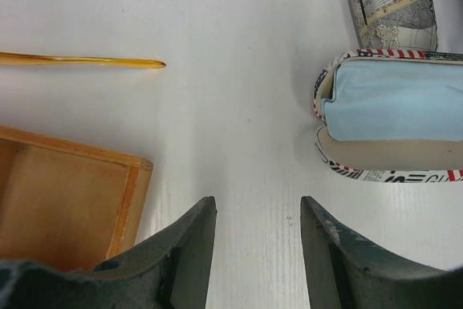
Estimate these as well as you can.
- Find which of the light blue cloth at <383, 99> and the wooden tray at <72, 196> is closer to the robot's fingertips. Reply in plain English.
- If you compare the light blue cloth at <383, 99> and the wooden tray at <72, 196>, the one nearest the gripper jaws is the wooden tray.
